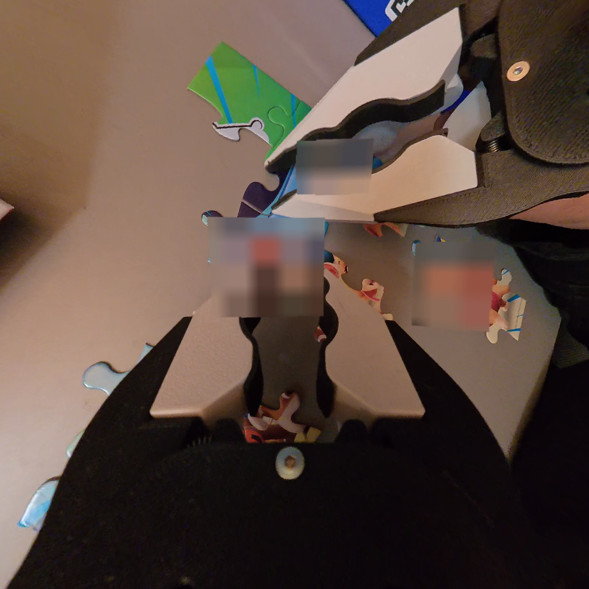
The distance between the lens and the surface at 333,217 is 0.129 m.
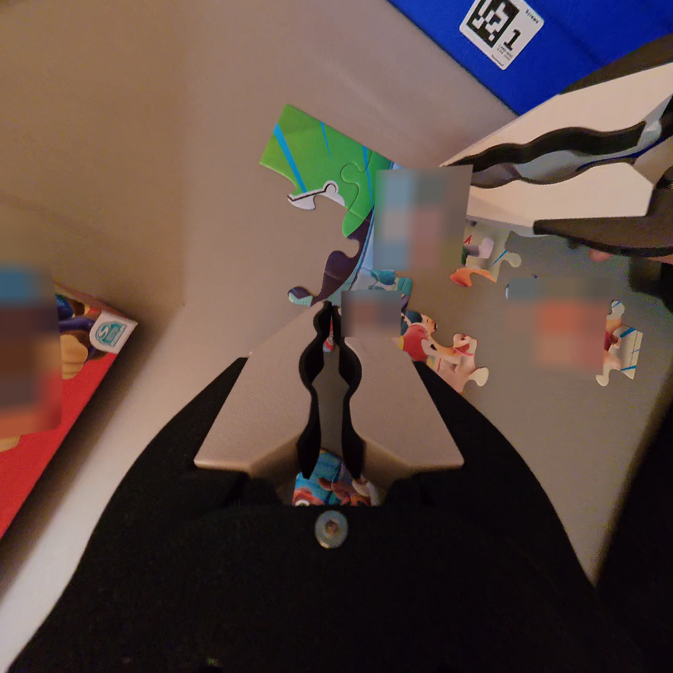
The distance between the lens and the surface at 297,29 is 0.176 m.
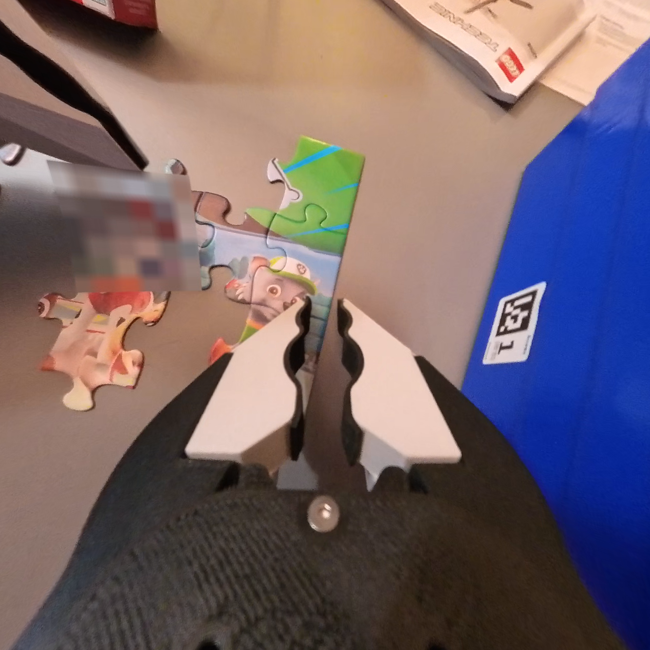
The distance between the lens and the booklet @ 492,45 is 0.199 m.
